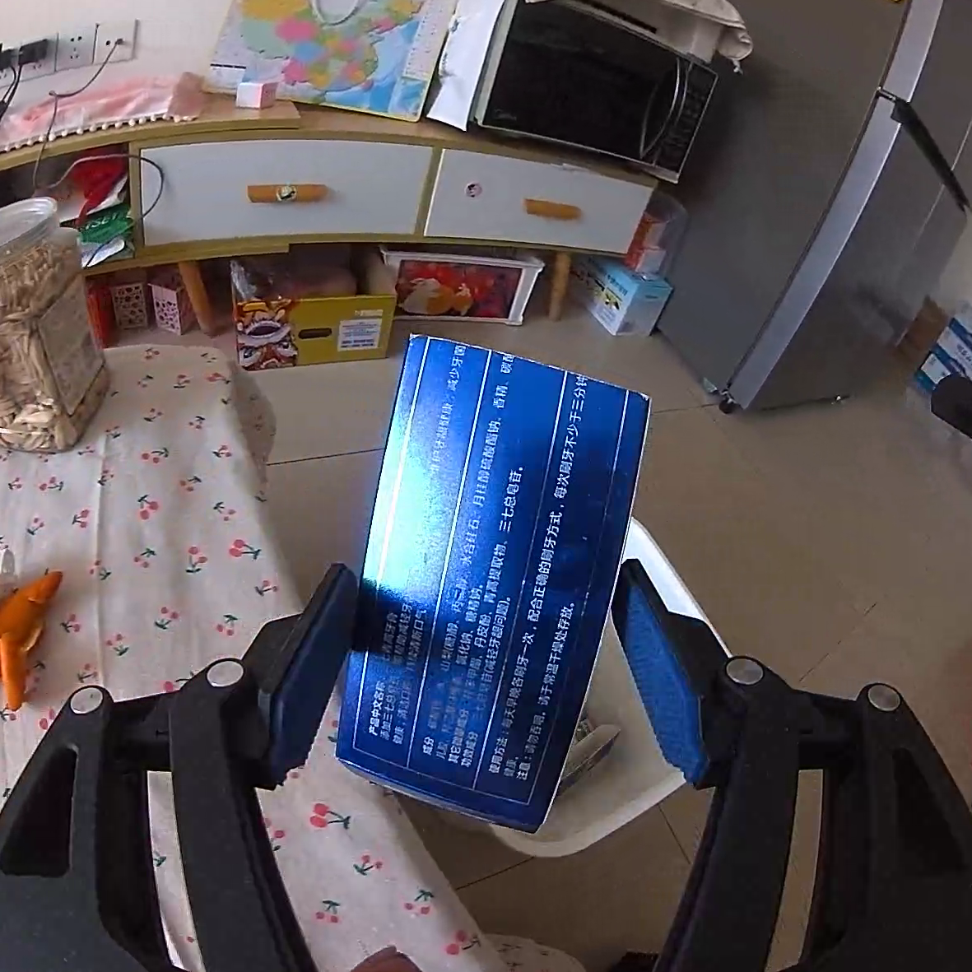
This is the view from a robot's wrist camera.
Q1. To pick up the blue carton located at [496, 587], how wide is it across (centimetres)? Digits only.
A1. 5.5

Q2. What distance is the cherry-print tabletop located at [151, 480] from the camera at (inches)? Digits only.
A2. 10.3

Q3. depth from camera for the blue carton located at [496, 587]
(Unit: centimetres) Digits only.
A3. 10.5

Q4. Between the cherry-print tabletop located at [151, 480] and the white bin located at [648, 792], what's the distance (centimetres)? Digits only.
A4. 36.6

